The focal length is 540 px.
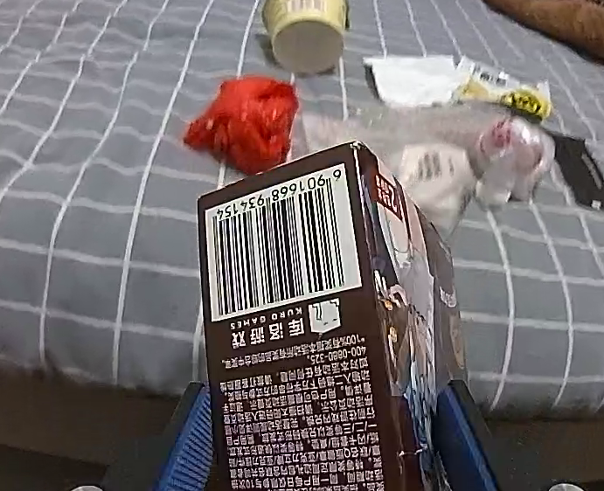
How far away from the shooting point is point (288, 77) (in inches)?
19.09

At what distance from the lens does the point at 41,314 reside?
0.298m

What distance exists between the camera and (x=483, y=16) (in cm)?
77.9

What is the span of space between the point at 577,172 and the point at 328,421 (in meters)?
0.469

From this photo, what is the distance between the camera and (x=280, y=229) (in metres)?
0.116

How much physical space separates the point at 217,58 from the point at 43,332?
30.2cm

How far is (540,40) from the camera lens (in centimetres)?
75.6

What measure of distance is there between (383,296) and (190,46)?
455mm

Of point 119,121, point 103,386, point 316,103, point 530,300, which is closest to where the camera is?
point 103,386

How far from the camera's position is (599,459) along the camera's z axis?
1.564 feet

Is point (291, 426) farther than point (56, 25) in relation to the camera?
No

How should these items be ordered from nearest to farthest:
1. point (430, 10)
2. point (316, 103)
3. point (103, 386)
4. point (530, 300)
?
point (103, 386) < point (530, 300) < point (316, 103) < point (430, 10)

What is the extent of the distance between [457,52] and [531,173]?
285mm

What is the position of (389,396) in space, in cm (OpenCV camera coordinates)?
(1.6, 2.7, 9.4)

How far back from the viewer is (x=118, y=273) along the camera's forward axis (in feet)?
1.003

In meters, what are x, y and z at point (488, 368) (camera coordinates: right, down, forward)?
(0.120, 0.078, 0.325)

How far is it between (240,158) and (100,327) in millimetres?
145

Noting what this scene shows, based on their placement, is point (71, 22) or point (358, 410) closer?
point (358, 410)

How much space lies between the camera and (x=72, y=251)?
1.001ft

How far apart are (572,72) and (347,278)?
0.738 m

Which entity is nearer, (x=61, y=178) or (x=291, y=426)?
(x=291, y=426)

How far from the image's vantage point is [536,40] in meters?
0.746

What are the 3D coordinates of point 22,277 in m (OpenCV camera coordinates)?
(-0.172, 0.018, 0.298)
